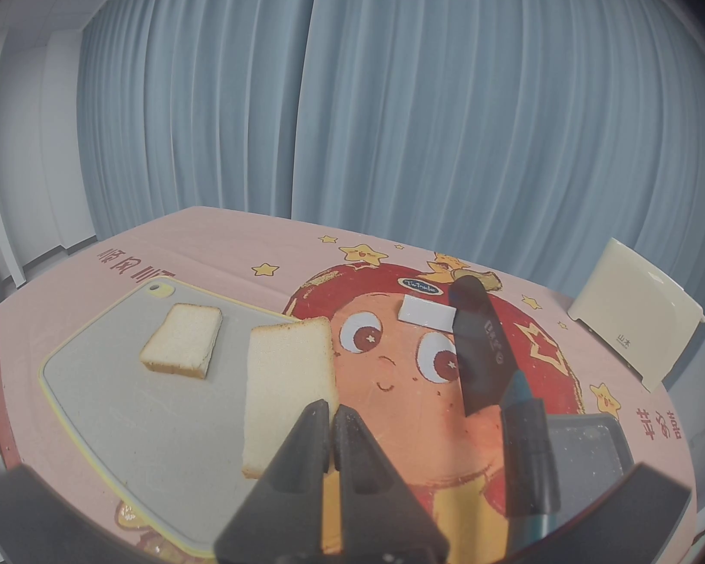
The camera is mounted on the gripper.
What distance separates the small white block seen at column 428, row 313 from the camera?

23.3cm

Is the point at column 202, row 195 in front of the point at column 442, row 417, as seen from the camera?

no

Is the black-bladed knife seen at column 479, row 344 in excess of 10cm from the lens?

yes

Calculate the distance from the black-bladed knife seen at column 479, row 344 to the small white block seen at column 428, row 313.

7.2cm

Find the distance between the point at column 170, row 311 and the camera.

17.3cm

